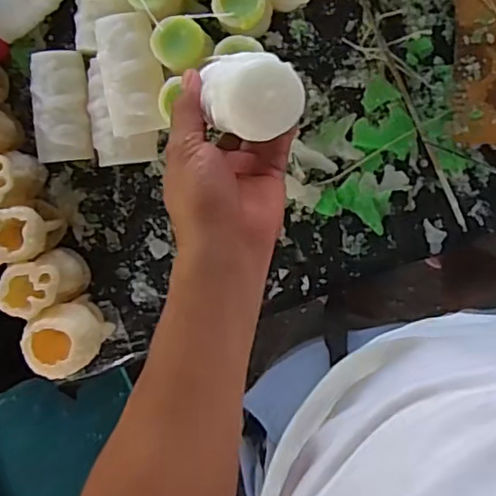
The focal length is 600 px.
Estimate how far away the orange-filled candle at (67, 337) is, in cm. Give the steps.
Edge pixels: (29, 368), (98, 307)
Real size ≈ 10.2 cm
Size in pixels = √((98 − 29)² + (368 − 307)²) = 92 px
Depth = focal length × real size ÷ size in pixels = 600 × 10.2 ÷ 92 = 66.5 cm
